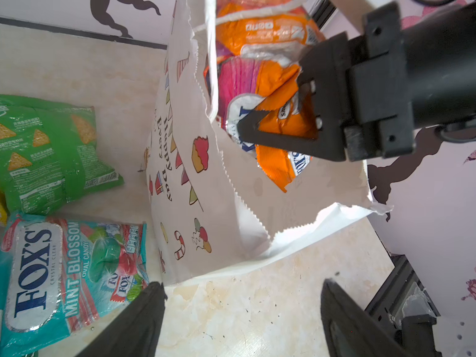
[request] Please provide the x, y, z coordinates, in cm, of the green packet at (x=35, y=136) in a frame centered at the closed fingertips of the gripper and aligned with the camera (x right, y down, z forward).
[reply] (-24.8, -9.5, 15.5)
